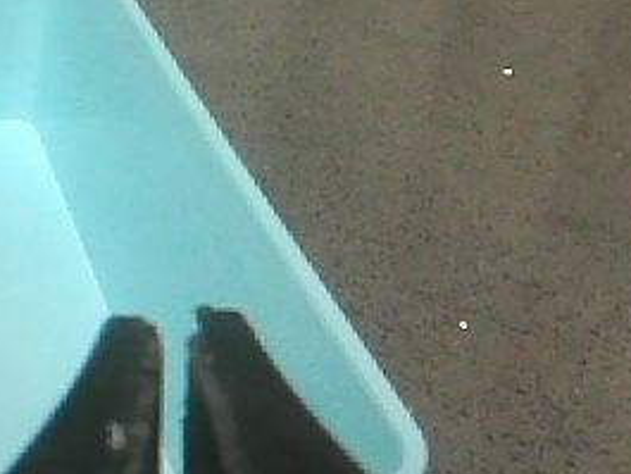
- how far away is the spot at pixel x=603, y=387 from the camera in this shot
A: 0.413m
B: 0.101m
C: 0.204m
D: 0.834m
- A
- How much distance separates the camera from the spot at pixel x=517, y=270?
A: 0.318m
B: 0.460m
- B
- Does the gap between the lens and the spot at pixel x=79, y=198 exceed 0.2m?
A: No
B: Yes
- B
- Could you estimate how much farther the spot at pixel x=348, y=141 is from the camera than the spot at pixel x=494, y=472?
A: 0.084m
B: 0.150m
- B
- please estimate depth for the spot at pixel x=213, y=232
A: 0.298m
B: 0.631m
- A
